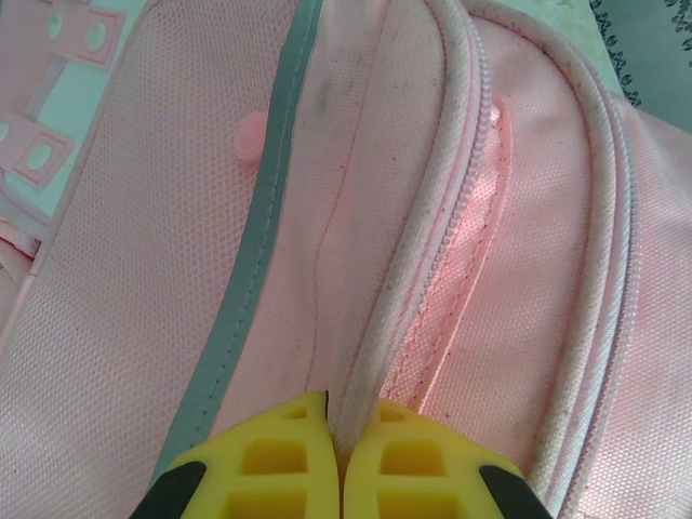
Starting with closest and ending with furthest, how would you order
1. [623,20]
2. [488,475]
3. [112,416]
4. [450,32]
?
[488,475], [450,32], [112,416], [623,20]

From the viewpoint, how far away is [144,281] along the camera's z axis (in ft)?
0.450

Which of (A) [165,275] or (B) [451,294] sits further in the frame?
(A) [165,275]

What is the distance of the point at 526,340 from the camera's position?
0.328ft

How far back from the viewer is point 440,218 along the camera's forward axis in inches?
2.95

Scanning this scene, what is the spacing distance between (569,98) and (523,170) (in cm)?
2.6

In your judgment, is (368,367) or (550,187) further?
(550,187)

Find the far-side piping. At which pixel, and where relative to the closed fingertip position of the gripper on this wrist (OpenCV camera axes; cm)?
(400, 271), offset (1.0, -3.3, -2.0)

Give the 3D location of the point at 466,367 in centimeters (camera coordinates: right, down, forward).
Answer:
(3.0, 2.5, 10.1)

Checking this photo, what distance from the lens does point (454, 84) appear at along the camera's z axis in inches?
3.08

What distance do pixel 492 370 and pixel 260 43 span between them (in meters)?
0.112

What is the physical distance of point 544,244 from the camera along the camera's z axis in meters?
0.105

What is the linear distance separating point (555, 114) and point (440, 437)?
9.1 centimetres

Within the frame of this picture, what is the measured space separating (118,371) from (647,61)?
2.323 ft

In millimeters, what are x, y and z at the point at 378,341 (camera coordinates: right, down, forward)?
(7, 13, 74)

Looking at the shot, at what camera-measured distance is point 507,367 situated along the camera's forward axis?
0.099m

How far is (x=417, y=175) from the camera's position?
7.8 centimetres

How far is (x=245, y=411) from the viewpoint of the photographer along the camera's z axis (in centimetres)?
11.9
